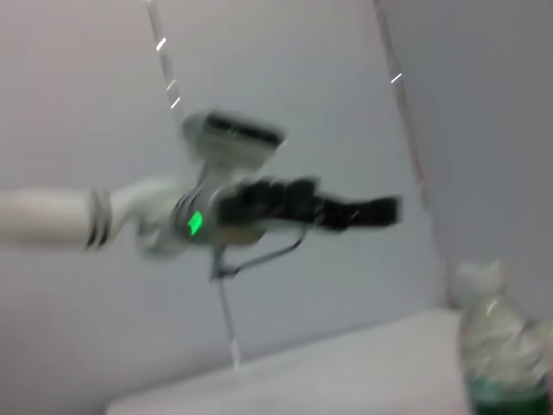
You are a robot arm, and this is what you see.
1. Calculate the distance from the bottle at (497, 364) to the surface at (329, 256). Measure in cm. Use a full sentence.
The 3D distance between the bottle at (497, 364) and the surface at (329, 256) comes to 55.9 cm.
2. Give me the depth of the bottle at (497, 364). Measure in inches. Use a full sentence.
The estimated depth of the bottle at (497, 364) from the camera is 14.7 in.
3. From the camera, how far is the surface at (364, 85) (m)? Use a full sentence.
The surface at (364, 85) lies at roughly 0.948 m from the camera.
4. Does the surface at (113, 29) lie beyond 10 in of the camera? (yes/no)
yes
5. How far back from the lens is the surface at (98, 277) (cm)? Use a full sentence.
In camera coordinates, the surface at (98, 277) has a depth of 83.2 cm.
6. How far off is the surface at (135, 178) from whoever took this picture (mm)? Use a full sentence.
The depth of the surface at (135, 178) is 846 mm.
